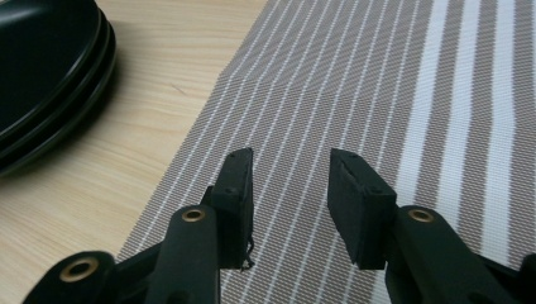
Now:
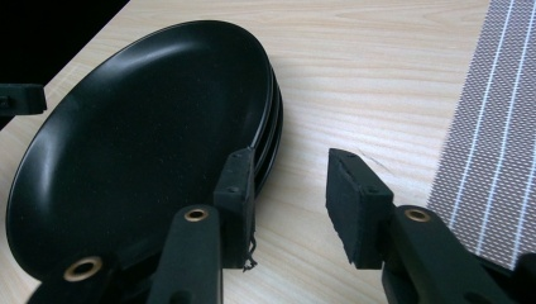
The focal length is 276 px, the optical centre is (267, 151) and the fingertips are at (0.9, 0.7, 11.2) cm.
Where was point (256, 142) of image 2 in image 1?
[72, 73]
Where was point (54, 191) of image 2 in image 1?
out of view
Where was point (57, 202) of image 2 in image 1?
out of view
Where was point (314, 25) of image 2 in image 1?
[165, 0]
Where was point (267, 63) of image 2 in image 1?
[101, 16]
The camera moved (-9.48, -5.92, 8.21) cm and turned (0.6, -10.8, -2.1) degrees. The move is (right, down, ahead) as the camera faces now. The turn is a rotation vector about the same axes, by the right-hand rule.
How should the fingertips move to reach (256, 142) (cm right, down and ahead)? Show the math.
In image 1: (72, 73)
Lens distortion: small
Without the rotation = (72, 73) rotated by (-0.6, 10.8, 2.1) degrees = (144, 78)
Disparity in x = 144 − 256 = -112 px
Pixels from centre = 144 − 267 = -123 px
Depth = (focal length × move right − pixels from centre × move ahead) ÷ disparity = (276 × (-9.48) − (-123) × 8.21) ÷ (-112) = (-2616.48 − (-1009.83)) ÷ (-112) = -1606.65 ÷ (-112) = 14.3 cm
Right of the camera = (x − centre x) × depth ÷ focal length = (256 − 267) × 14.3 ÷ 276 = -0.6 cm
Down from the camera = (y − centre y) × depth ÷ focal length = (142 − 151) × 14.3 ÷ 276 = -0.5 cm
From the fingertips = (right, down, depth) − fingertips = (-0.6, -0.5, 14.3) − (0.9, 0.7, 11.2) = (-1.5, -1.2, 3.1) cm
Between the fingers? no
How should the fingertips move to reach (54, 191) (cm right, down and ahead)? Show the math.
In image 1: out of view, so can't triangulate
Depth by eye ≈ 22.0 cm
Right of the camera ≈ -17.2 cm
Down from the camera ≈ 3.2 cm
From the fingertips = (right, down, depth) − fingertips = (-17.2, 3.2, 22.0) − (0.9, 0.7, 11.2) = (-18.1, 2.5, 10.8) cm
Between the fingers? no
